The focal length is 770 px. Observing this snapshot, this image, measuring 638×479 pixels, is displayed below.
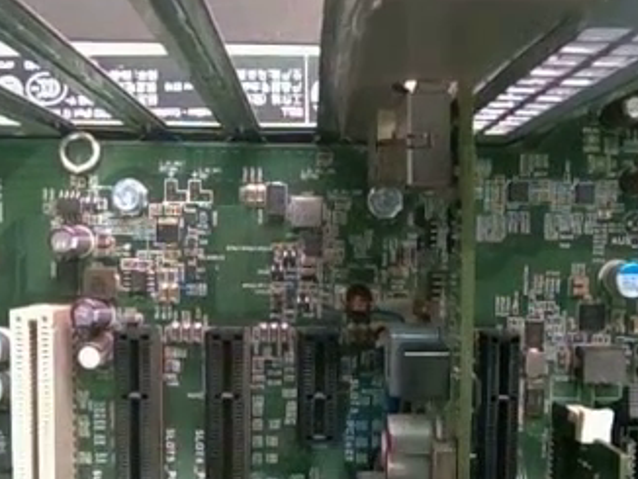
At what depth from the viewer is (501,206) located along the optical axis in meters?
0.179

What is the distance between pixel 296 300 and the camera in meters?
0.178

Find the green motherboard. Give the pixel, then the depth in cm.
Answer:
(226,259), 17.8 cm

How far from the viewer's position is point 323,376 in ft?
0.566

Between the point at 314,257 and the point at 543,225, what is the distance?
54 millimetres

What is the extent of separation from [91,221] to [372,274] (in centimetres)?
6.5

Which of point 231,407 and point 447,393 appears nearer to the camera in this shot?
point 447,393

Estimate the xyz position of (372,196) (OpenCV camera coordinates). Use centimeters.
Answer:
(1.2, -1.0, 17.8)

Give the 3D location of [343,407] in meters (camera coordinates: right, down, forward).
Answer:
(0.006, 0.039, 0.178)

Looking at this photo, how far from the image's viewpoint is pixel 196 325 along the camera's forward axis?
0.177m

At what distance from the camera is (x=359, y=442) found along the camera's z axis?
0.177 meters

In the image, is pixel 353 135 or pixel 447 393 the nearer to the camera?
pixel 447 393

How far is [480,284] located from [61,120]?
0.099 metres

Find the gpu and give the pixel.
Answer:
[462, 474]

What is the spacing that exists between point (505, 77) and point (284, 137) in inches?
2.94

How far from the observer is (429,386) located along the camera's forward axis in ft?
0.407

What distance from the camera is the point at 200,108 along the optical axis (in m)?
0.180

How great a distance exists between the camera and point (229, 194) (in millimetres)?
178
